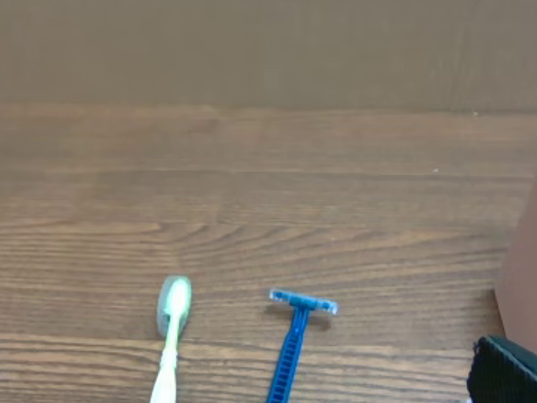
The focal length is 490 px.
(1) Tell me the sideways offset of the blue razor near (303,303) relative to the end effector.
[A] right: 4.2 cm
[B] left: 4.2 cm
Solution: A
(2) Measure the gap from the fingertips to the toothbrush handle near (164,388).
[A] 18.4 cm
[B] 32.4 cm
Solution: A
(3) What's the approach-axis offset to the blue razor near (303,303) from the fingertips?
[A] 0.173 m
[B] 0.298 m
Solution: A
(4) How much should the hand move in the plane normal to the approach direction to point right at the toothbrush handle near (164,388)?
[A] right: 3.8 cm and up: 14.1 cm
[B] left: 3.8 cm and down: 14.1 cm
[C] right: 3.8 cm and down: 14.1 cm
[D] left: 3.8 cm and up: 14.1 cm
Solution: B
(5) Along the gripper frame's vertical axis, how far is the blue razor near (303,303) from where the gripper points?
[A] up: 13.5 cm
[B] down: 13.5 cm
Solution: B
